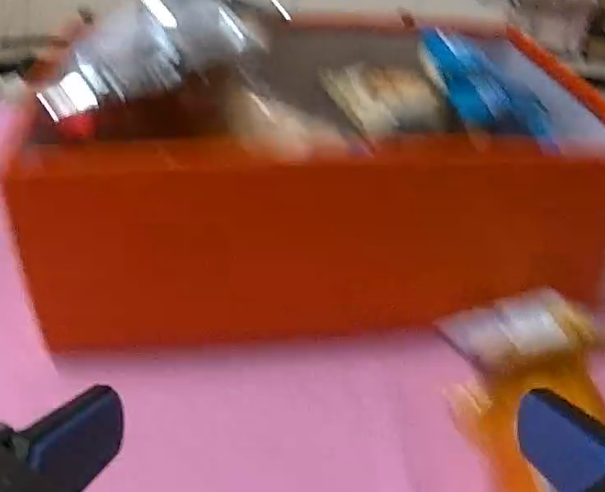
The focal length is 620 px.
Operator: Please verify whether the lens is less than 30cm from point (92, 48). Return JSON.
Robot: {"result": true}
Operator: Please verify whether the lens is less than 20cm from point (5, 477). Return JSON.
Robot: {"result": true}
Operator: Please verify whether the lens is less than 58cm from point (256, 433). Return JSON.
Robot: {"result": true}
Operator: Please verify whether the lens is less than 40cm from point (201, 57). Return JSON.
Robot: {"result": true}
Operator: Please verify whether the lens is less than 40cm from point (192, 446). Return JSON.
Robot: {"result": true}
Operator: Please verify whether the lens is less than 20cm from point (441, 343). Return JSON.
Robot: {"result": false}
